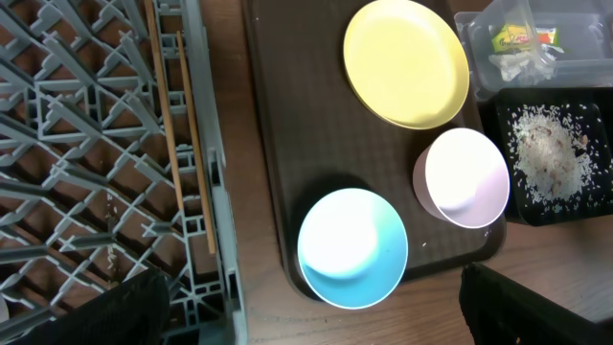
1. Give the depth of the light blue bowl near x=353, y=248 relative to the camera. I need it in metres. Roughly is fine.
Around 0.36 metres.
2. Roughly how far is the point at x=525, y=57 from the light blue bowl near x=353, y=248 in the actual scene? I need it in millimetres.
It comes to 309 millimetres.
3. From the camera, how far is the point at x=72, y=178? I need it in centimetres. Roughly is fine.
Roughly 29 centimetres from the viewpoint.
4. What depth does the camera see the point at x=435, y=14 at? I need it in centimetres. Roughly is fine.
It's roughly 43 centimetres from the lens.
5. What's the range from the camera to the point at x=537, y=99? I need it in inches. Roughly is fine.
19 inches, roughly.
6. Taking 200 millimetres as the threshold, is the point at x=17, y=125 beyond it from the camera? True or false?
True.
